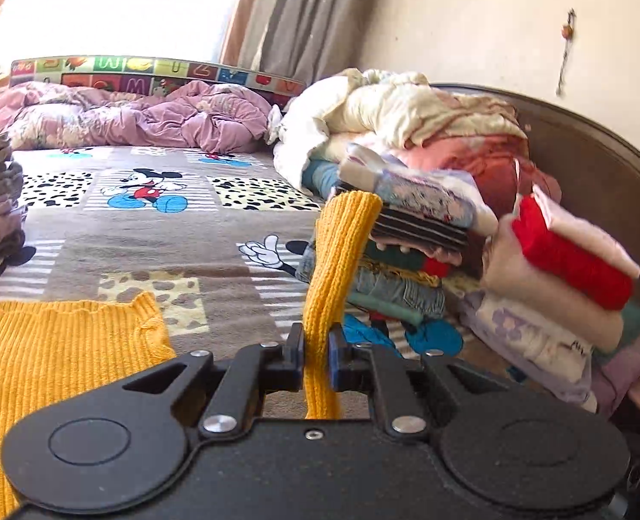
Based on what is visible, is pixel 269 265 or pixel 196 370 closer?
pixel 196 370

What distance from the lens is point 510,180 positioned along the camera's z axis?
0.628 m

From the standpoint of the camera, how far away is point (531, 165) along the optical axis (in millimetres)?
668

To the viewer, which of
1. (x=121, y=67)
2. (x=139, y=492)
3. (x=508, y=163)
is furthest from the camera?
(x=121, y=67)

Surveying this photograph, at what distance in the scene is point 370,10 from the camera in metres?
1.553

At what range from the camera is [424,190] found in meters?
0.383

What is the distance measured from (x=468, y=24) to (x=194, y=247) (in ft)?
4.879

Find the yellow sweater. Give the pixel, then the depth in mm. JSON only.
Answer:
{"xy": [56, 357], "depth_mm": 222}

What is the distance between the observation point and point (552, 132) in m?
0.798

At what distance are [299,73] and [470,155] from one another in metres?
1.352

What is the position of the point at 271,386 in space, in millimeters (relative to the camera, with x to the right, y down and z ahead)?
(-15, 40, 95)

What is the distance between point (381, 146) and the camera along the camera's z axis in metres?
0.734

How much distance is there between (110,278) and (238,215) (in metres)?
0.343

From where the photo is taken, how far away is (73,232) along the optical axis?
444mm

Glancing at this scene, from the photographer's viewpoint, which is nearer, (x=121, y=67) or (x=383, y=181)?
(x=383, y=181)

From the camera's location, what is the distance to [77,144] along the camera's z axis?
962 mm

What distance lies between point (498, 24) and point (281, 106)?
4.045ft

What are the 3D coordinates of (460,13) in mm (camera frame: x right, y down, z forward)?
(674, -1167, 1065)
